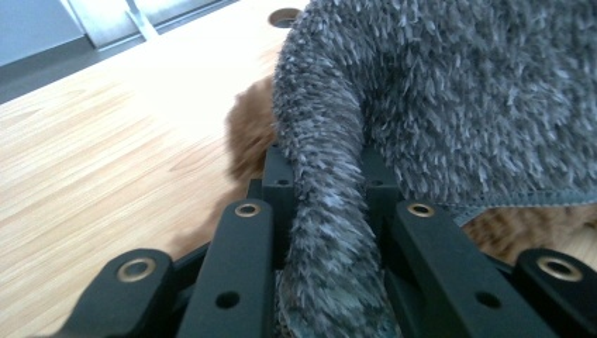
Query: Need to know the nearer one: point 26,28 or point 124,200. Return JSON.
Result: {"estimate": "point 124,200"}
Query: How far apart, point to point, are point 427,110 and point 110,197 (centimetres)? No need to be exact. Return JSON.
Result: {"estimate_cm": 26}
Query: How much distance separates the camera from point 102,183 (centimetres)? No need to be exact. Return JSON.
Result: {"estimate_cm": 27}
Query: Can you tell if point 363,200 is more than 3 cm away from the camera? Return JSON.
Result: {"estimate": true}
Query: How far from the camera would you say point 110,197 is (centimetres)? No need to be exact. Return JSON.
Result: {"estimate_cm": 26}
